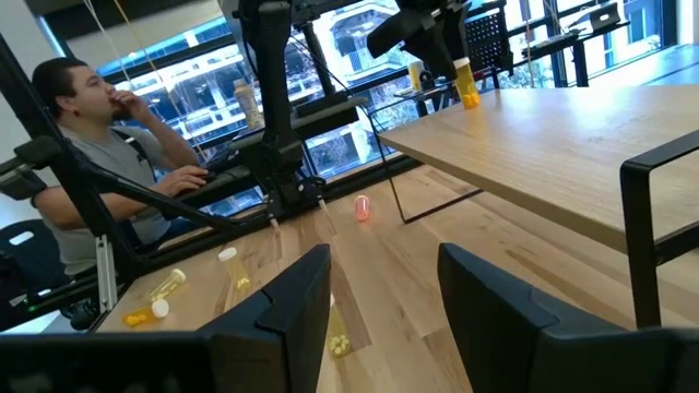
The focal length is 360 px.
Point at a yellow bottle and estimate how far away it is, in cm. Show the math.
Location: (151, 312)
Endpoints: (125, 324), (168, 305)
Size in the image = √((168 - 125)² + (324 - 305)²) = 47 px
True size ≈ 7.2 cm
Depth = focal length · true size / size in the image = 360 · 7.2 / 47 = 55.1 cm
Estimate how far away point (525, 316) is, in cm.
6.3
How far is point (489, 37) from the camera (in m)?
2.276
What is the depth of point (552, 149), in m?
0.255
